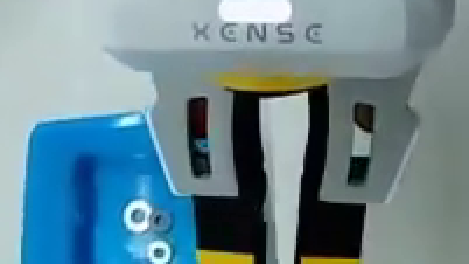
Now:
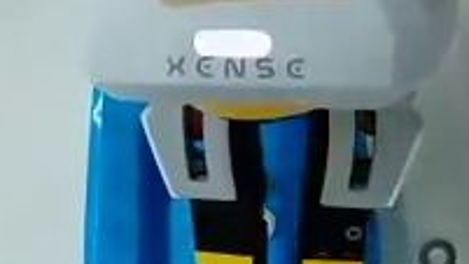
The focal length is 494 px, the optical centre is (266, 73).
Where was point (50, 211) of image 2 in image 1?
[9, 239]
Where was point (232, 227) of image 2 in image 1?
moved
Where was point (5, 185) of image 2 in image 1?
out of view
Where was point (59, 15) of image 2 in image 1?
[16, 77]
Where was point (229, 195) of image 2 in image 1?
moved
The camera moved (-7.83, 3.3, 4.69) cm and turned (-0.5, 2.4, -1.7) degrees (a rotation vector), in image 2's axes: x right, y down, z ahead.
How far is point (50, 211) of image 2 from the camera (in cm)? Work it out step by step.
Same point in image 1: (9, 239)
Lens distortion: too large to triangulate
Depth by eye: about 24.9 cm
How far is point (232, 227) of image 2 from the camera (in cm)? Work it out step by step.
Same point in image 1: it moved, so can't triangulate
Depth by eye: about 15.8 cm
